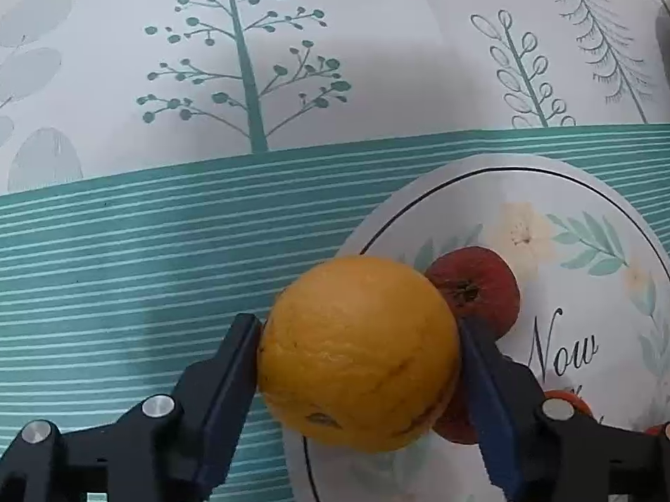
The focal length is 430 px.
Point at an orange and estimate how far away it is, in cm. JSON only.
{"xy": [358, 353], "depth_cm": 9.3}
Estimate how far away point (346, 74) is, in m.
0.169
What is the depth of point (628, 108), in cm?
20.1
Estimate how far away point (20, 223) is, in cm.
12.7
